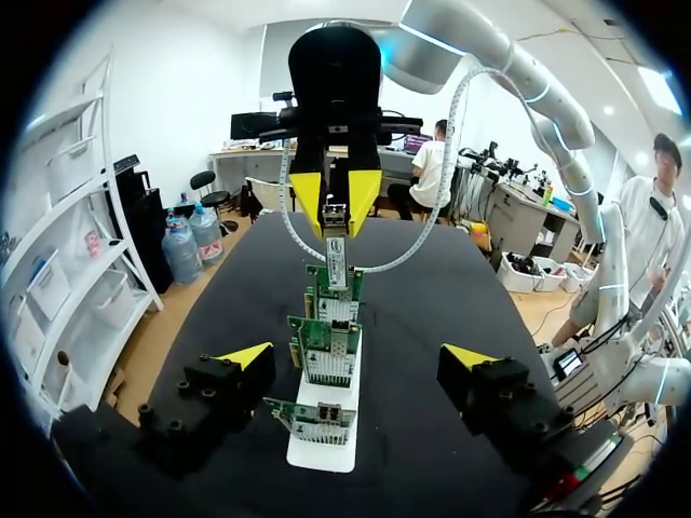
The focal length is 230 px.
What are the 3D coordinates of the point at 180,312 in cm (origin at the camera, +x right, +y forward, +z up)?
(-118.4, 117.6, -32.7)

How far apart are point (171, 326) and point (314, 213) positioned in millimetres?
1573

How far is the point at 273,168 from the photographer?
280.4 cm

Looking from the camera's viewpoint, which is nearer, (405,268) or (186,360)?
(186,360)

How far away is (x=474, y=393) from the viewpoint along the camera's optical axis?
6.9cm

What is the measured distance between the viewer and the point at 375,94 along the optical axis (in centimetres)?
14.8

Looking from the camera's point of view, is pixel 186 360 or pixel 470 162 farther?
pixel 470 162

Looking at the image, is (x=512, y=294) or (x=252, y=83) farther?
(x=252, y=83)

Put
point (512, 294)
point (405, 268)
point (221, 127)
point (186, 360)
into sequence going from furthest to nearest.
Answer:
point (221, 127) > point (512, 294) > point (405, 268) > point (186, 360)

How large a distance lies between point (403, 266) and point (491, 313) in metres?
0.23

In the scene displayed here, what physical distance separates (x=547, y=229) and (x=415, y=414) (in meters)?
2.42

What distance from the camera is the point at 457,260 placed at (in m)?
0.56

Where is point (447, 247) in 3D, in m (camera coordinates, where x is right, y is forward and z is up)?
(0.260, 0.610, 0.047)

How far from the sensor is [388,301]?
0.42 m

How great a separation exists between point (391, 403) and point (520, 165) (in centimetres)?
349.1

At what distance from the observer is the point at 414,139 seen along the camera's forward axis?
2335 mm

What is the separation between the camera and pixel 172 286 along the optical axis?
1.34 meters

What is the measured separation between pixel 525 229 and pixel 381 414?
201.4 cm

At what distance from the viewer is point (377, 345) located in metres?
0.34

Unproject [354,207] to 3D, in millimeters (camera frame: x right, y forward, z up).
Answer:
(-1, 132, 33)

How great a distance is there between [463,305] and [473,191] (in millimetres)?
2295

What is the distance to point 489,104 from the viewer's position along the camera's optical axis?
2.08m

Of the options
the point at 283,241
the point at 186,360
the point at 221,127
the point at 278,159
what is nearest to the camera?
the point at 186,360
